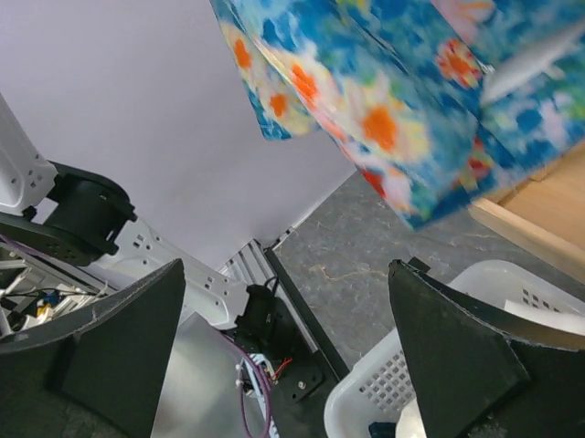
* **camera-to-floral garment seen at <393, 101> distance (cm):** 14
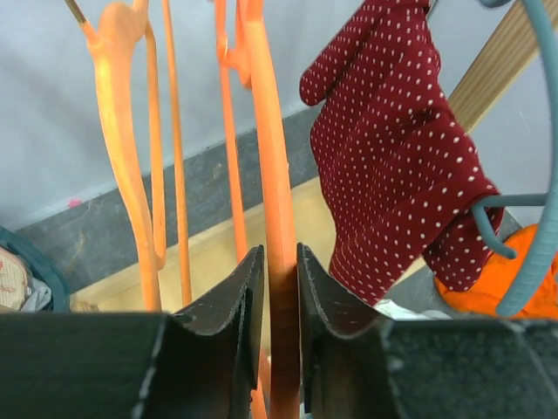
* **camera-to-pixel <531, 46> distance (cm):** 32
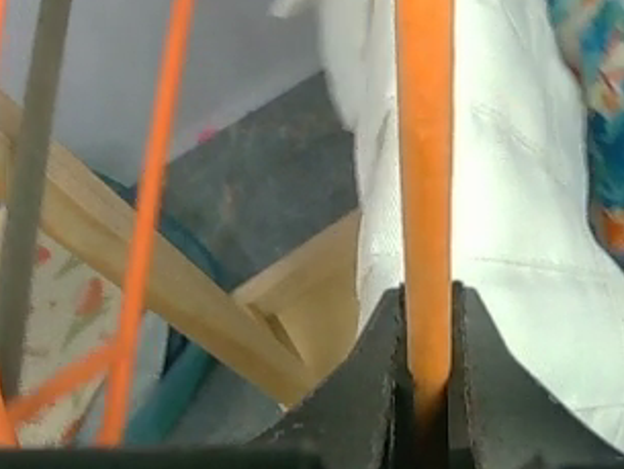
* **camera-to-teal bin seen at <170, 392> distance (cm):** 63
